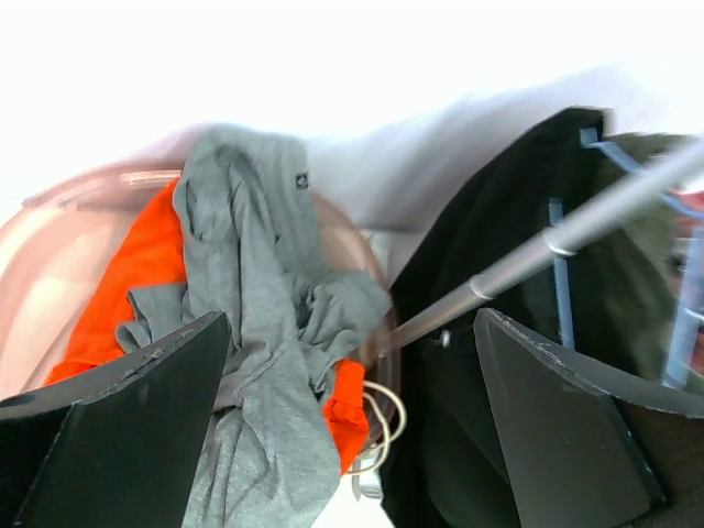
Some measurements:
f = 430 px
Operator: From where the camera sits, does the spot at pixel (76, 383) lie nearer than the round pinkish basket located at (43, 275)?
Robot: Yep.
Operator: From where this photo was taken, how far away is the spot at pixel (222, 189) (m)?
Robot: 0.478 meters.
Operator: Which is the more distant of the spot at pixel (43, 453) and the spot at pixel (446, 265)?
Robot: The spot at pixel (446, 265).
